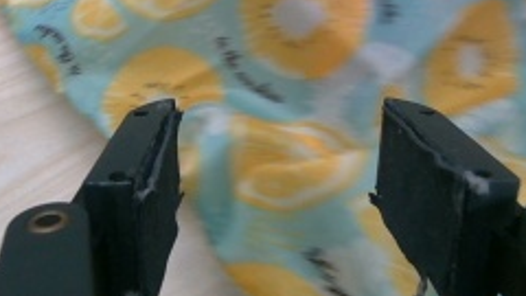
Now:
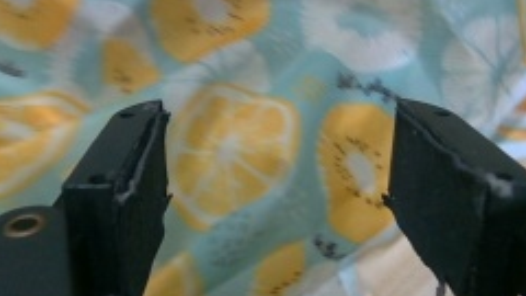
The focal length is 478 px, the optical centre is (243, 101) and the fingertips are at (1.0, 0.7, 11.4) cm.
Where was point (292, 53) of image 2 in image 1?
out of view
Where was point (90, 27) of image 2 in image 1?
[370, 69]
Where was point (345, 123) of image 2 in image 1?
out of view
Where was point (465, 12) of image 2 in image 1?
out of view
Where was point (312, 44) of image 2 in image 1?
out of view
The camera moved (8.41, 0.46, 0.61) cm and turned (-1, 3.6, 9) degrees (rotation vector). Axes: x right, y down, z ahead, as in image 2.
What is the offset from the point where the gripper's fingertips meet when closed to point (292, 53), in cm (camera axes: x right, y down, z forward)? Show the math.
Same point in image 1: out of view, so can't triangulate
Depth by eye ≈ 17.8 cm
Right of the camera = (x − centre x) × depth / focal length = (292 − 243) × 17.8 / 478 = 1.8 cm
Down from the camera = (y − centre y) × depth / focal length = (53 − 101) × 17.8 / 478 = -1.8 cm
From the fingertips = (right, down, depth) − fingertips = (1.8, -1.8, 17.8) − (1.0, 0.7, 11.4) = (0.8, -2.5, 6.4) cm
Between the fingers? no
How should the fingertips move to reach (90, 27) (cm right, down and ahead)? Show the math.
Same point in image 1: (370, 69)
Lens distortion: small
Without the rotation = (370, 69) rotated by (1, -3.6, -9) degrees = (332, 44)
Shift in x = 332 − 90 = 242 px
Pixels from centre = 332 − 243 = 89 px
Depth = (focal length × move right − pixels from centre × move ahead) / shift = (478 × 8.41 − 89 × 0.61) / 242 = (4019.98 − 54.29) / 242 = 3965.69 / 242 = 16.4 cm
Right of the camera = (x − centre x) × depth / focal length = (90 − 243) × 16.4 / 478 = -5.2 cm
Down from the camera = (y − centre y) × depth / focal length = (27 − 101) × 16.4 / 478 = -2.5 cm
From the fingertips = (right, down, depth) − fingertips = (-5.2, -2.5, 16.4) − (1.0, 0.7, 11.4) = (-6.2, -3.2, 5.0) cm
Between the fingers? no
